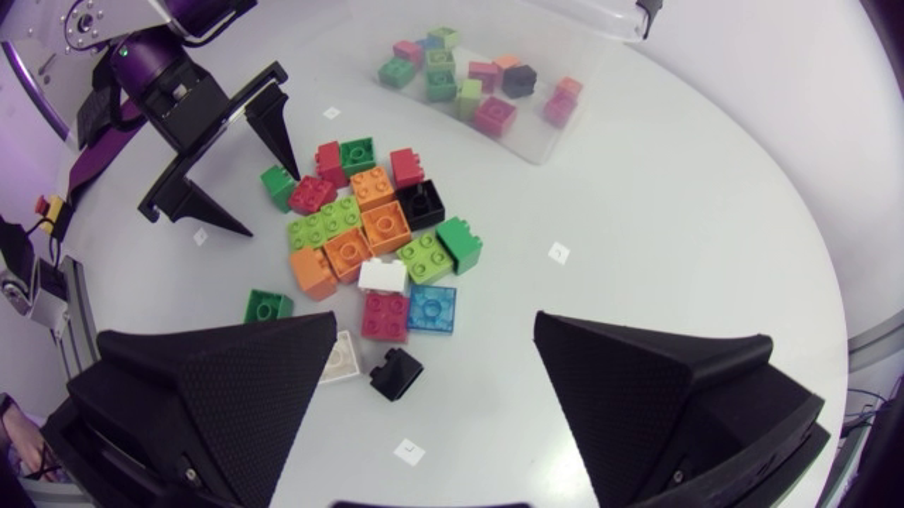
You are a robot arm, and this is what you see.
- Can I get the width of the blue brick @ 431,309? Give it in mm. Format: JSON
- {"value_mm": 32}
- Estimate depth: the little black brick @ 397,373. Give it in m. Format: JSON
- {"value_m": 0.188}
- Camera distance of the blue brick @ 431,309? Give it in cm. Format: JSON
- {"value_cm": 21.8}
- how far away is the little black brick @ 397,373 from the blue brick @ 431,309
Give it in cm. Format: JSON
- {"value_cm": 5.1}
